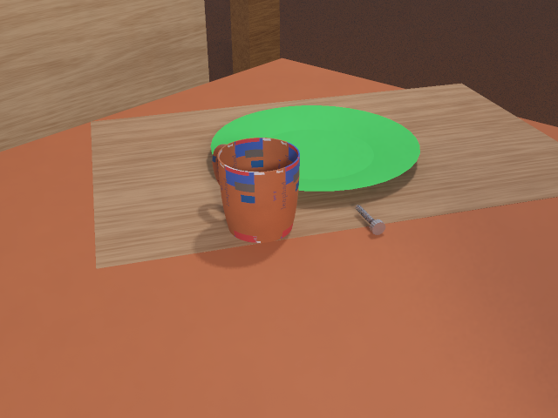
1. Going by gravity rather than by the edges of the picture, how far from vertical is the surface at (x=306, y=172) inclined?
Approx. 90°.
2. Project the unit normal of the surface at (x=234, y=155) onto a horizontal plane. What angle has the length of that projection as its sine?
Approx. 89°.
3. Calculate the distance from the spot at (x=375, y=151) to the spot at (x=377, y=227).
Approx. 180 millimetres.
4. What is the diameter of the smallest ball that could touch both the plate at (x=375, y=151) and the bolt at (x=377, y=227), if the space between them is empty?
Approx. 21 millimetres.
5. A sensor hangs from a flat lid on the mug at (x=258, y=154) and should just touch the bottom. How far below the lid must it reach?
Approx. 69 millimetres.
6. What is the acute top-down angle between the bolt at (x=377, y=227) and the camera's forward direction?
Approx. 21°.
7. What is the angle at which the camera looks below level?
Approx. 30°.
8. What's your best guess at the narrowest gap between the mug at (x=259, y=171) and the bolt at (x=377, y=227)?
Approx. 64 millimetres.
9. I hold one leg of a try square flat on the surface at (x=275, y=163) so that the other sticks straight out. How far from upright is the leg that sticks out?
Approx. 88°.
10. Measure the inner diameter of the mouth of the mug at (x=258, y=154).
Approx. 73 millimetres.
